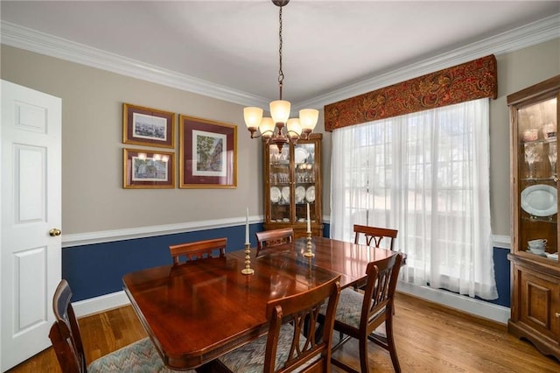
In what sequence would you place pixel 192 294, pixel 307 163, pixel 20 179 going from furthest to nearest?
pixel 307 163 → pixel 20 179 → pixel 192 294

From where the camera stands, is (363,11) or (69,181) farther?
(69,181)

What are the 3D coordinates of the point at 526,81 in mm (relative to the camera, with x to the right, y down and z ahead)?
(2155, -915, 2236)

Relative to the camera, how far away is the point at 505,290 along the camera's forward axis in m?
2.35

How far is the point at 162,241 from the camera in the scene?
3029mm

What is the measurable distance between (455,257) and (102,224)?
3.64 meters

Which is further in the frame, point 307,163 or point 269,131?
point 307,163

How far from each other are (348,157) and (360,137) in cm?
31

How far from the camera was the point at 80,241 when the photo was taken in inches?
98.4

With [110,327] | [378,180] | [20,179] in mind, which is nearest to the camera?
[20,179]

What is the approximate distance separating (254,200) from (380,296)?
2.56 metres

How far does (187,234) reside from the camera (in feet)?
10.6

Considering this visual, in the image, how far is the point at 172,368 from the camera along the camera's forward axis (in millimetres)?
894

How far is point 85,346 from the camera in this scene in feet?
6.87

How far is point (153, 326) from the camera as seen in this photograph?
1.05 metres

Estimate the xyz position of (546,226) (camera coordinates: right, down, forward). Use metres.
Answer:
(2.13, 0.32, 2.04)

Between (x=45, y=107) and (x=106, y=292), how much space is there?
72.9 inches

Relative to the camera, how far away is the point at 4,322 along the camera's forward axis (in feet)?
6.04

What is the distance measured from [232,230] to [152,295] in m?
2.33

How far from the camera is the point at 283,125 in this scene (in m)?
1.92

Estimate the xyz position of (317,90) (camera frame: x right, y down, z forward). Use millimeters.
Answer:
(525, -1352, 3607)

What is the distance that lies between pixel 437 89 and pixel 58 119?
11.7 ft

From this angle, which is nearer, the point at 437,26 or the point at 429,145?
the point at 437,26
